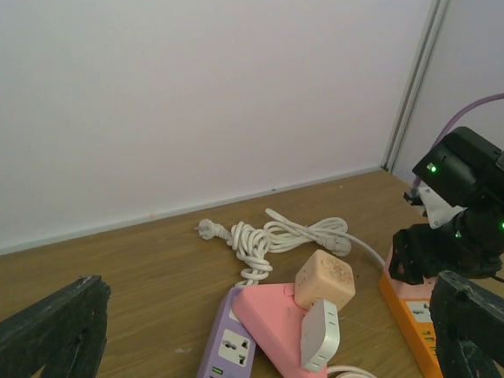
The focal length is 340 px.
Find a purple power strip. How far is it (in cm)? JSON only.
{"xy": [228, 354], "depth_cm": 36.9}
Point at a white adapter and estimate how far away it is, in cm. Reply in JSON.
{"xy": [320, 342], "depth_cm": 33.5}
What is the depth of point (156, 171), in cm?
60.2
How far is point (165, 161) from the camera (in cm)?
60.1
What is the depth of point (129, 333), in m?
0.416
